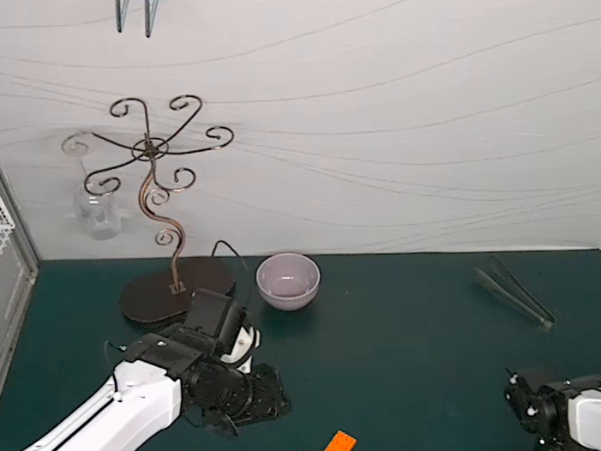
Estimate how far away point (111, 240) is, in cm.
105.5
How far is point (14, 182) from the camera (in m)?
1.118
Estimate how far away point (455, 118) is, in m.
1.033
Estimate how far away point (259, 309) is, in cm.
117.3
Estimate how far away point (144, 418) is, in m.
0.568
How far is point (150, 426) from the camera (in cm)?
58.2
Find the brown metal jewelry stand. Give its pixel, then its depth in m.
(155, 300), 1.143 m
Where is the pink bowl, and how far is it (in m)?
(286, 282), 1.154 m
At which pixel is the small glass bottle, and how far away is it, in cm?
(98, 213), 100.5 cm
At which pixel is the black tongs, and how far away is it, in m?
(529, 305), 1.154 m
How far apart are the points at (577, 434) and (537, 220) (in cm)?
63.4
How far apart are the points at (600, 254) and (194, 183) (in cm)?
85.1
